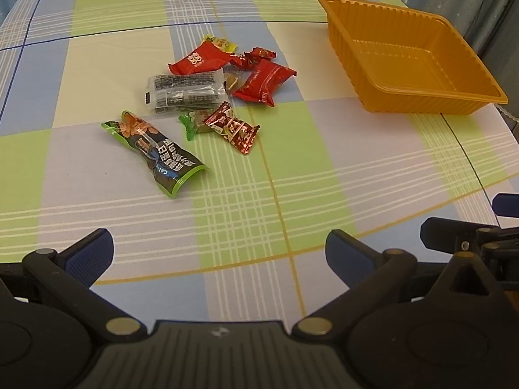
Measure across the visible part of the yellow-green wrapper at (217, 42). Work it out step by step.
Actual size ≈ 4.8 cm
Edge pixels: (203, 36), (235, 50)
Size in pixels = sqrt((235 - 203)^2 + (50 - 36)^2) = 35 px
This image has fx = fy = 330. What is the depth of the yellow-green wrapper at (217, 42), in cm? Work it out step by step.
Depth = focal length * actual size / size in pixels = 330 * 4.8 / 35 = 45.3 cm
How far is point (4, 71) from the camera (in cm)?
38.1
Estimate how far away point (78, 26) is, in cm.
44.3
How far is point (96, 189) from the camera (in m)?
0.30
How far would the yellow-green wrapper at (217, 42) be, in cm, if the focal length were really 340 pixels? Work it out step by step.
Depth = focal length * actual size / size in pixels = 340 * 4.8 / 35 = 46.6 cm
